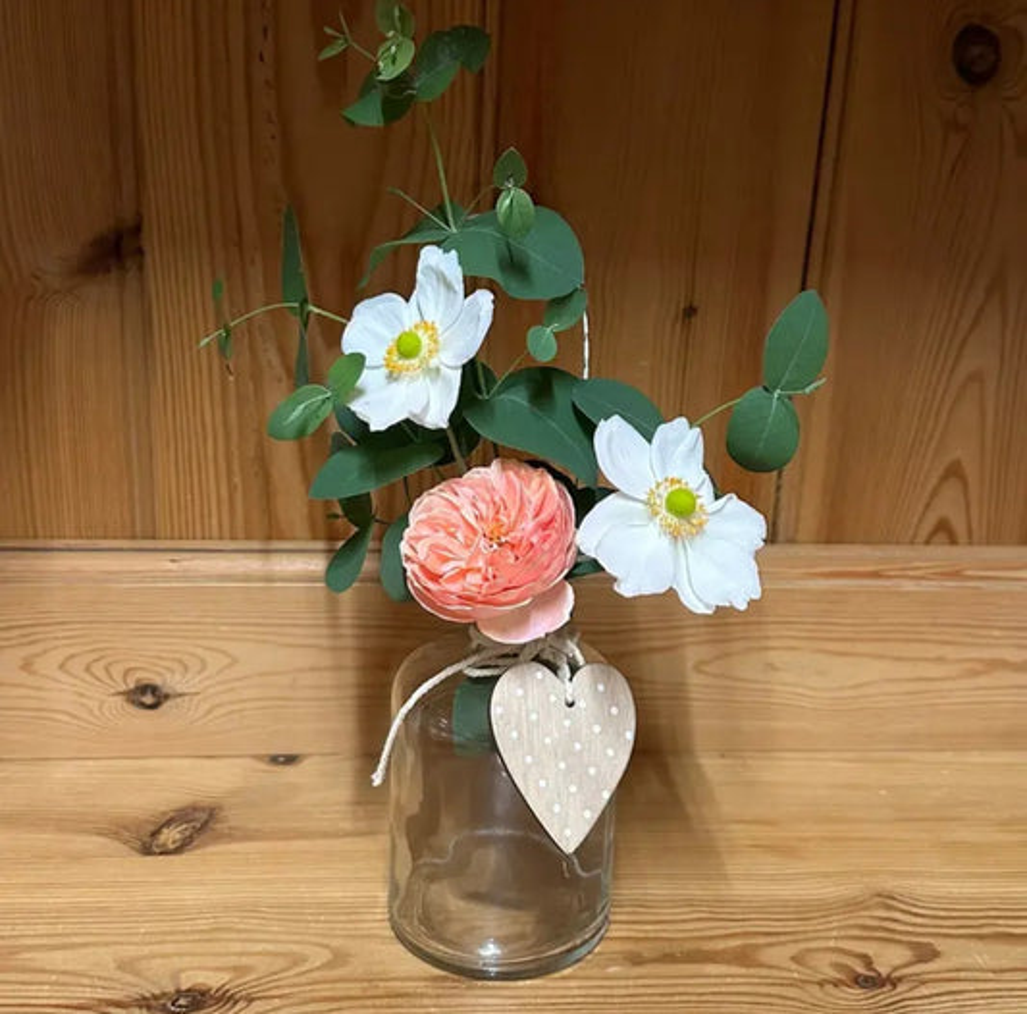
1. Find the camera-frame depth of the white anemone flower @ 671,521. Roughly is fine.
26 inches
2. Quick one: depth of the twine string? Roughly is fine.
28 inches
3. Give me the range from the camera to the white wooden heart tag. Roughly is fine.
27 inches
